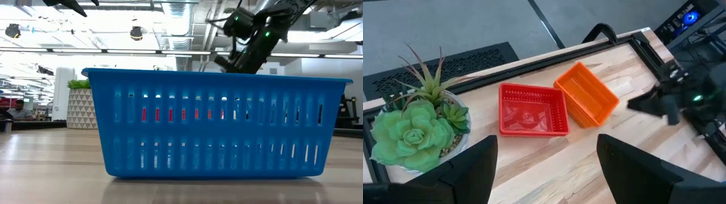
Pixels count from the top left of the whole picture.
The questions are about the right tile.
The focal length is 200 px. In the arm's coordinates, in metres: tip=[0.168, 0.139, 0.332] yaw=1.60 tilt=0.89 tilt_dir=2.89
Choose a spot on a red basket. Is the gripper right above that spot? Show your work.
Red basket: at (533, 110)
Where the gripper would land: (477, 196)
Error right in the picture ~ 0.112 m
Error up in the picture ~ 0.202 m
Picture right, in the arm's axes = (cos(yaw), sin(yaw)) = (cos(1.60), sin(1.60)) = (-0.029, 1.000)
Picture up, in the arm's axes = (-sin(yaw), cos(yaw)) = (-1.000, -0.029)
Move = error right * picture right + error up * picture up = 0.112 * (-0.029, 1.000) + 0.202 * (-1.000, -0.029) = (-0.205, 0.106) m
New position = tip + move = (0.168, 0.139) + (-0.205, 0.106) = (-0.037, 0.245) m
Distance to move = sqrt((-0.205)**2 + 0.106**2) = 0.231 m
Lined up (within 0.02 m)? 0.231 >= 0.02, so no
